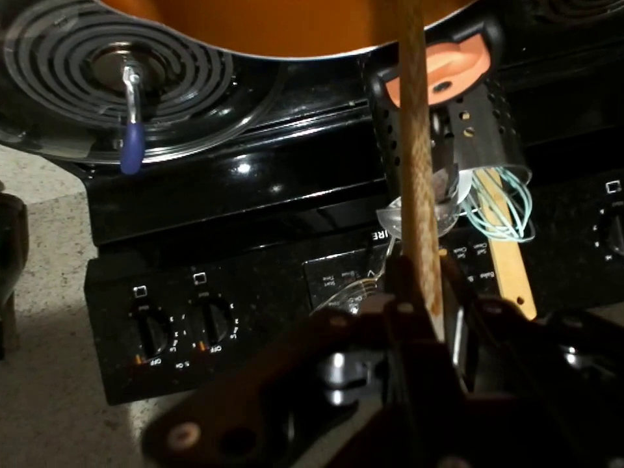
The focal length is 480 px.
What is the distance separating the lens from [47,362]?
0.703 meters

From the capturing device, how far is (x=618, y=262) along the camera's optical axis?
505mm

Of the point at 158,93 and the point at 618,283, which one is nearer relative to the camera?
the point at 158,93

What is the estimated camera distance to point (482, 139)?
36.5 cm

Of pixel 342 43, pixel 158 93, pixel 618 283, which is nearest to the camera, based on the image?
pixel 342 43

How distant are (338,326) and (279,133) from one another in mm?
500

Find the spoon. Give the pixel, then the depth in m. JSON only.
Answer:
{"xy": [417, 162], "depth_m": 0.169}

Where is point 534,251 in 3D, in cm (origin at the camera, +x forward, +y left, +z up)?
(51.8, -24.6, -1.9)

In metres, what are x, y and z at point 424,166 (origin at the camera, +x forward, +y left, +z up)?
(0.169, -0.040, 0.024)

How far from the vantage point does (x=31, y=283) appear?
0.739 meters

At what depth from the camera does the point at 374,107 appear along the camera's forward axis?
423mm

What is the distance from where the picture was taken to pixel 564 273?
513 millimetres

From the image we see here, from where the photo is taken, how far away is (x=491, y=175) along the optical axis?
38.5 centimetres

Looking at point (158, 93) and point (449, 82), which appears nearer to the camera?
point (449, 82)

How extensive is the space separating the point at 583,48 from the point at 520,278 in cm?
31.2

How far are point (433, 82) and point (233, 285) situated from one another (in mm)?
349

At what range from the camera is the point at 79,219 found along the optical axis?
75.7cm

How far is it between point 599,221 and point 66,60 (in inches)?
21.46
